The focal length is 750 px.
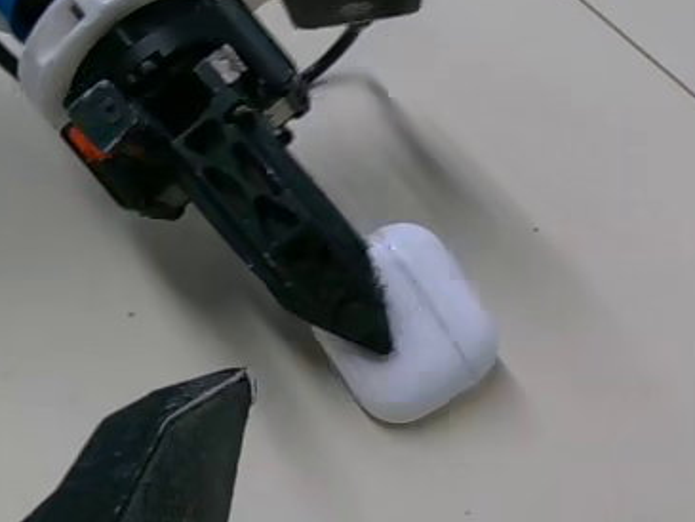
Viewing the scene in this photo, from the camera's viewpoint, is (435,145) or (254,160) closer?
(254,160)

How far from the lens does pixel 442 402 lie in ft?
0.729

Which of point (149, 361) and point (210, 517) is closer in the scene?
point (210, 517)

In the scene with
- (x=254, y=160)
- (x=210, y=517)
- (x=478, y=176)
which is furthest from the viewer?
(x=478, y=176)

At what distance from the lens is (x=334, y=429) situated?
235mm

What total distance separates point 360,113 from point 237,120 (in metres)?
0.127

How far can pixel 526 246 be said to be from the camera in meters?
0.278

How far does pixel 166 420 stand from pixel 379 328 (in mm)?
139

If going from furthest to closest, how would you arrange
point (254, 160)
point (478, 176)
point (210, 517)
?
1. point (478, 176)
2. point (254, 160)
3. point (210, 517)

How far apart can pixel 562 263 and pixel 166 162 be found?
145 millimetres

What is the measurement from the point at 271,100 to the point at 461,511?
0.431 feet

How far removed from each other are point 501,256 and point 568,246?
0.028 m

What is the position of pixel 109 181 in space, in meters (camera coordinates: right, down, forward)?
(-0.068, -0.022, 0.227)

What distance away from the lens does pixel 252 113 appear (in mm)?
212

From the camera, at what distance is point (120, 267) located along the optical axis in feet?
0.929

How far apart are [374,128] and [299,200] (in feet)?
0.412

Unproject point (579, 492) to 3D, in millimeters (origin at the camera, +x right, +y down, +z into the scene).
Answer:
(70, 70, 212)

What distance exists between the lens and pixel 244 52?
0.695 feet

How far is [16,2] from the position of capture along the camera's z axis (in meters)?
0.229

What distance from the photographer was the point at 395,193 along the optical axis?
298 mm

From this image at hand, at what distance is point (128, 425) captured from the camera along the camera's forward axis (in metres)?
0.080

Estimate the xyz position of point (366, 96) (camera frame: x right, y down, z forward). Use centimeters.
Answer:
(0.9, -7.3, 33.9)
